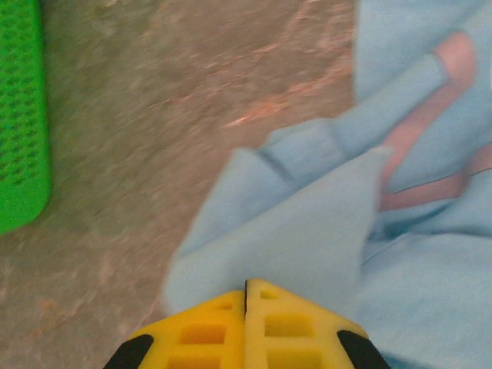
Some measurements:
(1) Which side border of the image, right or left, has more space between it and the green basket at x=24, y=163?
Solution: right
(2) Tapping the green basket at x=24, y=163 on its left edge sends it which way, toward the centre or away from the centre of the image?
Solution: toward the centre
